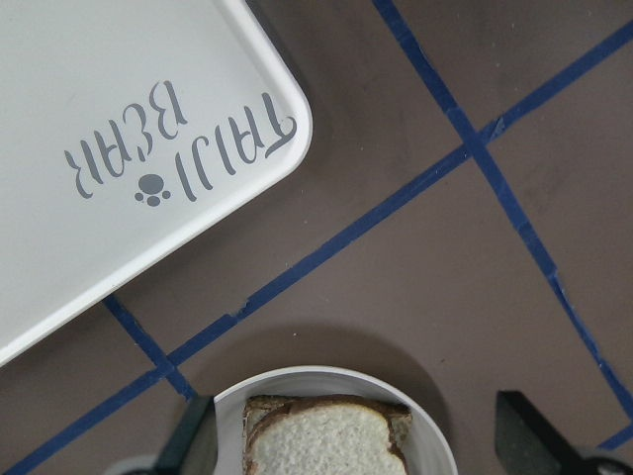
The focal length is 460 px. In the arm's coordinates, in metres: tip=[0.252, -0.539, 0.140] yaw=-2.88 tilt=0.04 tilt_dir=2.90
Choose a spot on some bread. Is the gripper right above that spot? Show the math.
Bread: pixel (337, 434)
Spot straight below the gripper: (330, 302)
Offset right in the picture ≈ 0.002 m
Offset up in the picture ≈ -0.081 m
Picture right, in the arm's axes = (cos(yaw), sin(yaw)) = (cos(-2.88), sin(-2.88)) = (-0.966, -0.259)
Picture up, in the arm's axes = (-sin(yaw), cos(yaw)) = (0.259, -0.966)
Move = offset right × picture right + offset up × picture up = 0.002 × (-0.966, -0.259) + (-0.081) × (0.259, -0.966) = (-0.023, 0.078) m
Target = tip + move = (0.252, -0.539) + (-0.023, 0.078) = (0.229, -0.461) m
Distance to move = √((-0.023)² + 0.078²) = 0.081 m
Lined up (within 0.02 m)? 0.081 ≥ 0.02, so no
